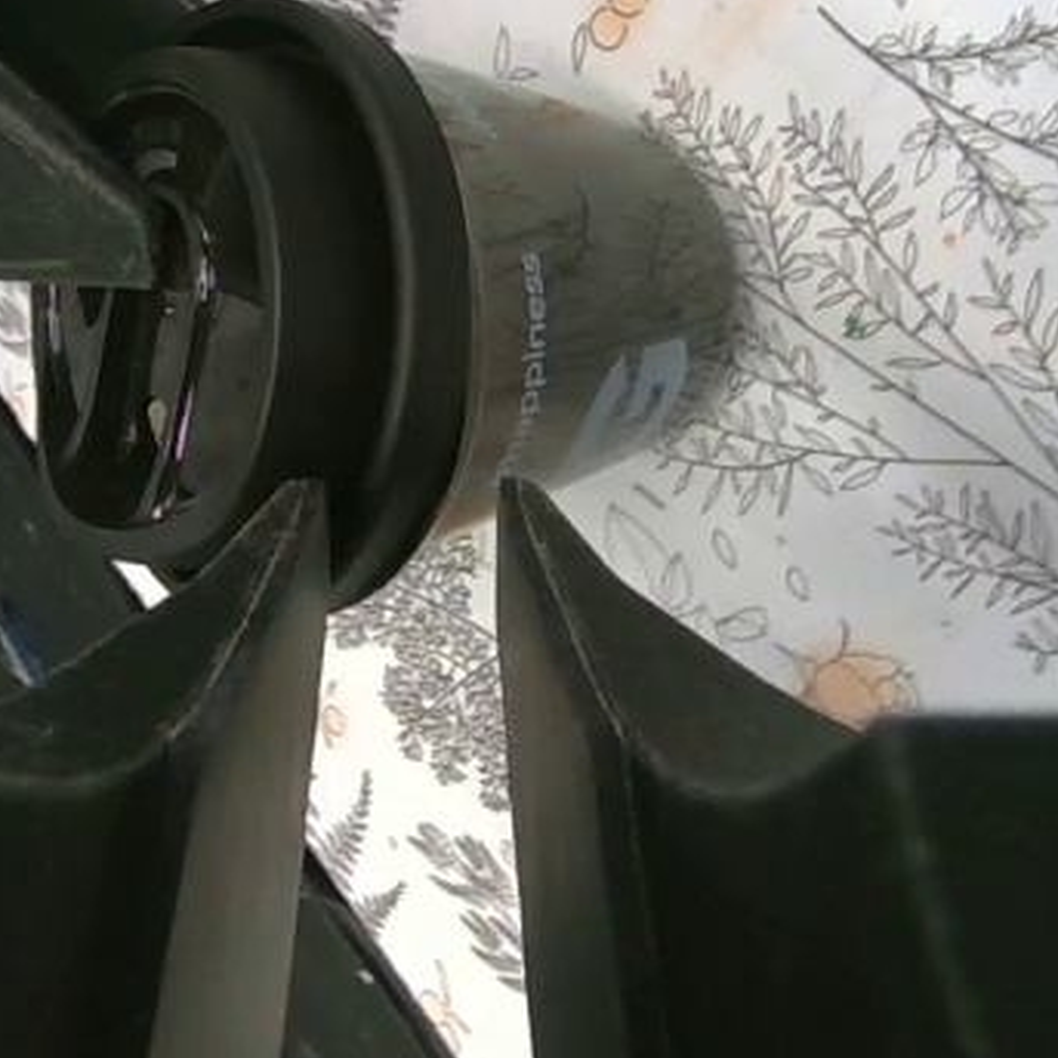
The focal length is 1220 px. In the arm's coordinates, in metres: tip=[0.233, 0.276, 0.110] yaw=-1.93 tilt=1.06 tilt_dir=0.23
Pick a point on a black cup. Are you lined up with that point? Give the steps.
Black cup: at (445, 282)
Going straight down, the gripper lands at: (416, 510)
Gap right in the image ≈ 0.004 m
Gap up in the image ≈ 0.028 m
Image right, in the arm's axes = (cos(yaw), sin(yaw)) = (cos(-1.93), sin(-1.93)) = (-0.352, -0.936)
Image up, in the arm's axes = (-sin(yaw), cos(yaw)) = (0.936, -0.352)
Move = gap right × image right + gap up × image up = 0.004 × (-0.352, -0.936) + 0.028 × (0.936, -0.352) = (0.025, -0.014) m
New position = tip + move = (0.233, 0.276) + (0.025, -0.014) = (0.258, 0.262) m
Length of the move = √(0.025² + (-0.014)²) = 0.029 m
Lined up (within 0.02 m)? 0.029 ≥ 0.02, so no
